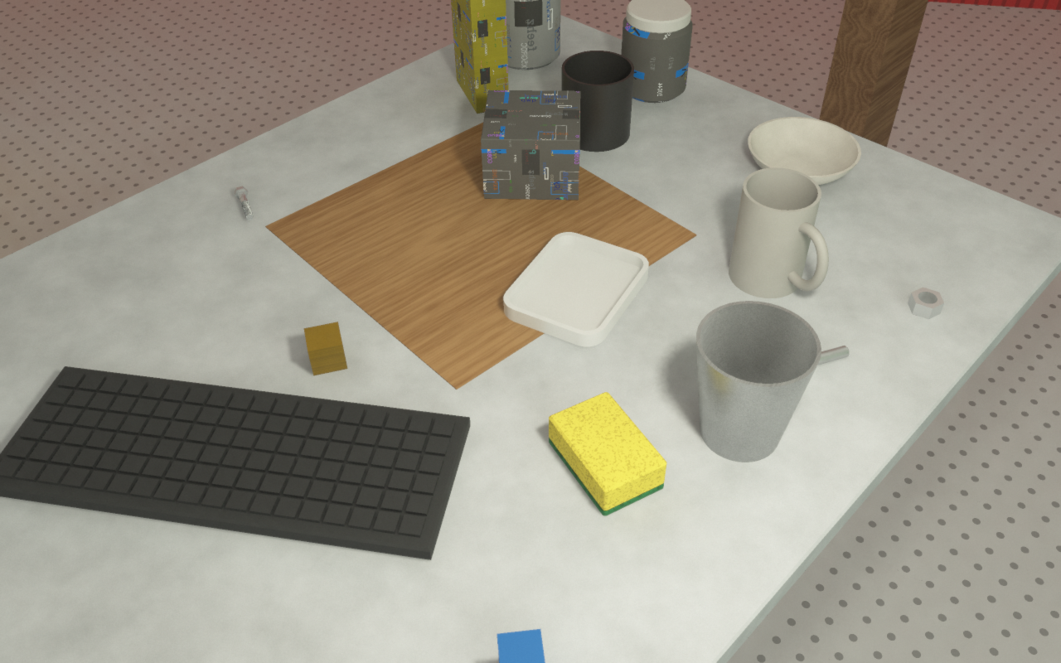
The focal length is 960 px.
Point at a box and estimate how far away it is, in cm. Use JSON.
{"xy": [531, 145], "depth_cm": 96.5}
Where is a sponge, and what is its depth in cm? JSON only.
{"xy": [607, 453], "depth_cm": 72.2}
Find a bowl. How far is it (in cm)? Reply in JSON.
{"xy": [805, 147], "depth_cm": 106.8}
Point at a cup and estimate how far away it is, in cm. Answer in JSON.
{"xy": [756, 357], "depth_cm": 76.7}
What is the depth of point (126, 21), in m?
3.055
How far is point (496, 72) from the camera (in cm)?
111.3
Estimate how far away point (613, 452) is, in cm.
72.3
